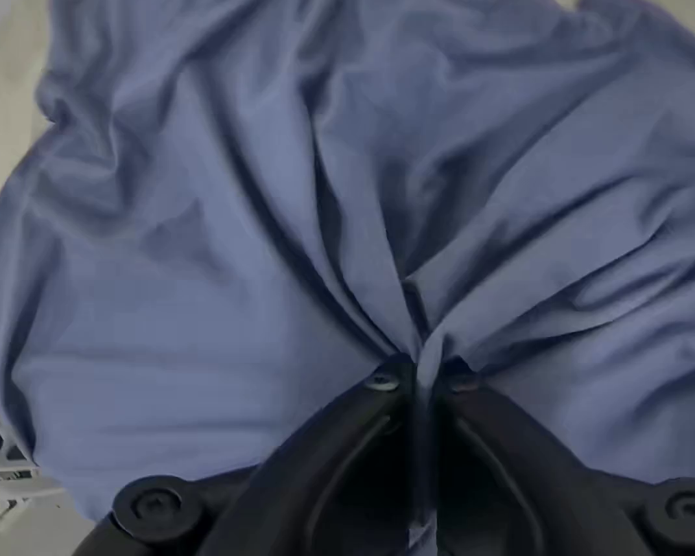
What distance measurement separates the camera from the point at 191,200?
147 millimetres

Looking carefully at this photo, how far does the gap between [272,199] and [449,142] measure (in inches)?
2.88

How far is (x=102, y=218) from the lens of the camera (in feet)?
0.509

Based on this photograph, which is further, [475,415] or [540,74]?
[540,74]

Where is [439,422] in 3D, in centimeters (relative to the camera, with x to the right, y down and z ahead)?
(2.2, 3.8, 8.9)

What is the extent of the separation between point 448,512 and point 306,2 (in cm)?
20.7

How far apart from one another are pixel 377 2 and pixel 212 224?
128 millimetres

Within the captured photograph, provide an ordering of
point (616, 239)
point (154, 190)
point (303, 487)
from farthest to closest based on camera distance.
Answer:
point (154, 190) > point (616, 239) > point (303, 487)

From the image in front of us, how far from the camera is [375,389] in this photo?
0.093 metres

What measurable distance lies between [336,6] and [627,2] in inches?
6.56

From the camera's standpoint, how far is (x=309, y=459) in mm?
70

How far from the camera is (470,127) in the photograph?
0.440 ft

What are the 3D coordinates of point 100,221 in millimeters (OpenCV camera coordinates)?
(-120, -20, 155)

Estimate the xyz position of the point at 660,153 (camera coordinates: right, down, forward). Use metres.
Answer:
(0.143, -0.051, 0.119)

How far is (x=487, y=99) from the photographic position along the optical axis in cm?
13.2

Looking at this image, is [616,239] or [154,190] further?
[154,190]

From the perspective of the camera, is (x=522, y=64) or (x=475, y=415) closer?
(x=475, y=415)

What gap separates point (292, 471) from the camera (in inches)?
2.61

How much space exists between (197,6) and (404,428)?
0.692ft

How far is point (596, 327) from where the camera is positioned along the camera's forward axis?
4.72 inches

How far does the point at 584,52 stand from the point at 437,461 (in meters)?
0.184

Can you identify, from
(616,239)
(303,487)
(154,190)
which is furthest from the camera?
(154,190)

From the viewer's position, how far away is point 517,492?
2.18 inches
